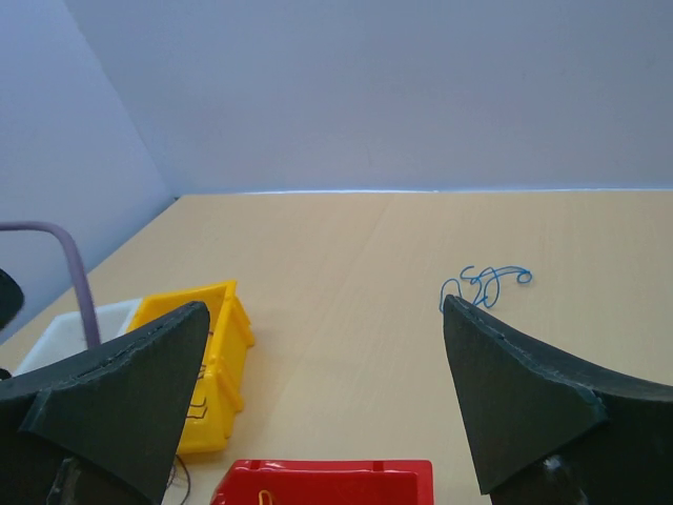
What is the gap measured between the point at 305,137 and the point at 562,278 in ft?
1.54

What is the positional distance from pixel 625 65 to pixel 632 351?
13.44 inches

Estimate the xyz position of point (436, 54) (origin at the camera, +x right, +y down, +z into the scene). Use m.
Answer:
(0.134, -0.275, 0.563)

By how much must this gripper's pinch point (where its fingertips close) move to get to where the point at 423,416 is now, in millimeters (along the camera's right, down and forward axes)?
(83, 127, 229)

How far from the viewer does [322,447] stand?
377mm

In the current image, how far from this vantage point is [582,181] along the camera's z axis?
0.59 metres

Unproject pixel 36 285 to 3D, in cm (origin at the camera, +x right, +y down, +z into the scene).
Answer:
(-52.8, 5.3, 71.7)

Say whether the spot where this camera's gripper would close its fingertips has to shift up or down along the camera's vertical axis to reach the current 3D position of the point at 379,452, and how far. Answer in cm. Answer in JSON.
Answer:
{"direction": "down", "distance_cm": 15.3}

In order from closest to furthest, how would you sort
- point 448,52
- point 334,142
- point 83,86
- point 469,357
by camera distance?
point 469,357, point 448,52, point 334,142, point 83,86

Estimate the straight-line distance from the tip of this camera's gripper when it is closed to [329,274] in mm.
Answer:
429

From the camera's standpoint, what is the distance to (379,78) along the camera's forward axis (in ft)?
2.02

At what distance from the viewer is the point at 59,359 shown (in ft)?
1.57

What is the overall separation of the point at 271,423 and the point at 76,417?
1.188 feet

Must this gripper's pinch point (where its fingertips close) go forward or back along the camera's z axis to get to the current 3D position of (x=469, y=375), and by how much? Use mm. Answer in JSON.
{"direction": "back", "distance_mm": 28}

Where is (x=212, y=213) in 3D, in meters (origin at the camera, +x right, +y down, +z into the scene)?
(-0.250, -0.084, 0.826)

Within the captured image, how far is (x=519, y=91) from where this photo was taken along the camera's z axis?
551mm

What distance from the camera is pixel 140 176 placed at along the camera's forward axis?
891mm

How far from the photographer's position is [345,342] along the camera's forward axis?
47.1cm

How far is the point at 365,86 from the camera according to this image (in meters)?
0.63

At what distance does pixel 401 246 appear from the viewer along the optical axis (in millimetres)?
590

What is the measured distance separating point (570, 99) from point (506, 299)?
0.930 feet

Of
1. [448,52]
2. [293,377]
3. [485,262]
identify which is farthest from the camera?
[448,52]

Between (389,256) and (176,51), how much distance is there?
20.73 inches

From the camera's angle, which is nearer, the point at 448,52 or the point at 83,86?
the point at 448,52

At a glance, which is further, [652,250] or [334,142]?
[334,142]

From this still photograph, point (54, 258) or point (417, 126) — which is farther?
point (54, 258)

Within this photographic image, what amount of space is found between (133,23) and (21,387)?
834 millimetres
